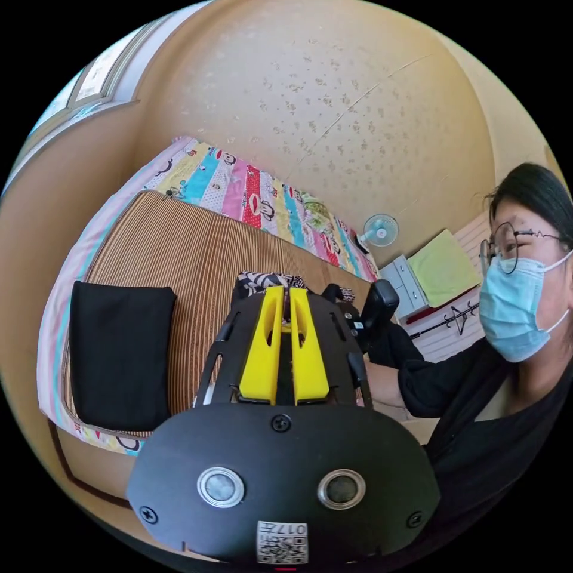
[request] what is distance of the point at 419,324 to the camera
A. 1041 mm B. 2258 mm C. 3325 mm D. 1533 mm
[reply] B
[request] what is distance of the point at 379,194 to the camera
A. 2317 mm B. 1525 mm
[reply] B
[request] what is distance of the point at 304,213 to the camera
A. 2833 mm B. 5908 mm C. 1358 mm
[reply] C
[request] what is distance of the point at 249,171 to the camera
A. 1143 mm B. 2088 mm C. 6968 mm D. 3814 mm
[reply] A
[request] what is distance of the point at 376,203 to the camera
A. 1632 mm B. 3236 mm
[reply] A
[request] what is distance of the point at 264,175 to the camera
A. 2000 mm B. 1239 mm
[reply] B
